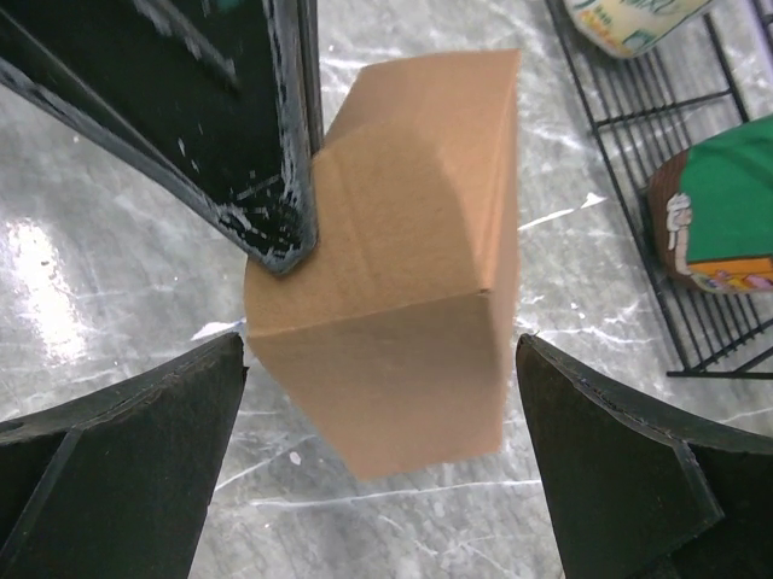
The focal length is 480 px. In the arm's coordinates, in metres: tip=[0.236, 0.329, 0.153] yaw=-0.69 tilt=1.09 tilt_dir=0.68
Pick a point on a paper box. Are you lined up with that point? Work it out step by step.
Paper box: at (384, 337)
Spot straight below the gripper: (378, 345)
Error right in the picture: about -0.008 m
Error up in the picture: about 0.000 m
Picture right, in the arm's axes = (cos(yaw), sin(yaw)) = (cos(-0.69), sin(-0.69)) = (0.771, -0.637)
Picture up, in the arm's axes = (-sin(yaw), cos(yaw)) = (0.637, 0.771)
Move = error right * picture right + error up * picture up = -0.008 * (0.771, -0.637) + 0.000 * (0.637, 0.771) = (-0.006, 0.005) m
Target = tip + move = (0.236, 0.329) + (-0.006, 0.005) = (0.230, 0.334) m
Length of the move = sqrt((-0.006)^2 + 0.005^2) = 0.008 m
Lined up (within 0.02 m)? 0.008 < 0.02, so yes
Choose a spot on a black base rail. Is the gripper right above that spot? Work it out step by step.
Black base rail: at (645, 117)
Spot straight below the gripper: (378, 345)
Error right in the picture: about 0.287 m
Error up in the picture: about 0.210 m
Picture right, in the arm's axes = (cos(yaw), sin(yaw)) = (cos(-0.69), sin(-0.69)) = (0.771, -0.637)
Picture up, in the arm's axes = (-sin(yaw), cos(yaw)) = (0.637, 0.771)
Move = error right * picture right + error up * picture up = 0.287 * (0.771, -0.637) + 0.210 * (0.637, 0.771) = (0.355, -0.021) m
Target = tip + move = (0.236, 0.329) + (0.355, -0.021) = (0.591, 0.308) m
Length of the move = sqrt(0.355^2 + (-0.021)^2) = 0.356 m
Lined up (within 0.02 m)? 0.356 >= 0.02, so no
